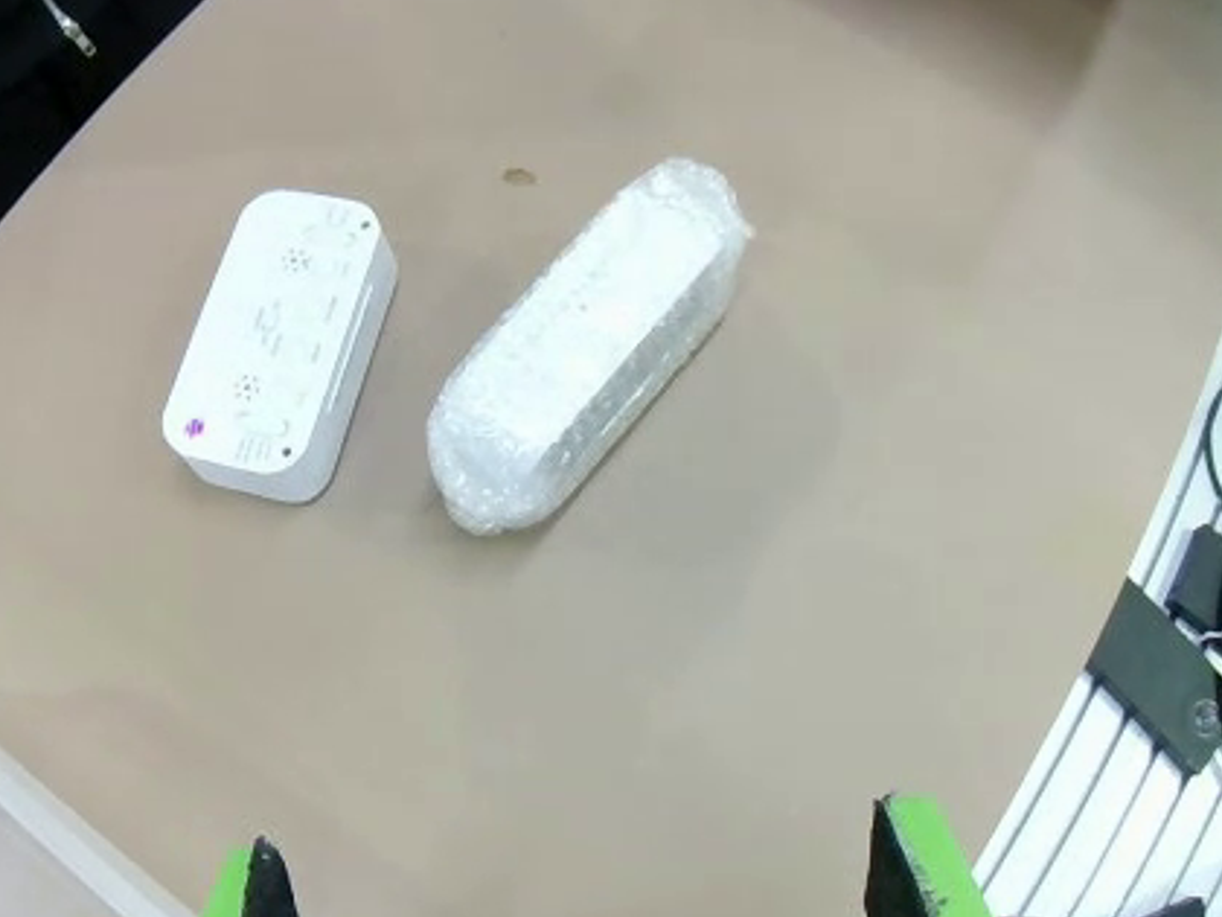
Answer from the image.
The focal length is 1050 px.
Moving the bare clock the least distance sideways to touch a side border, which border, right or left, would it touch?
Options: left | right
left
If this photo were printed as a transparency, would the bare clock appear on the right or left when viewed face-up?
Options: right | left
left
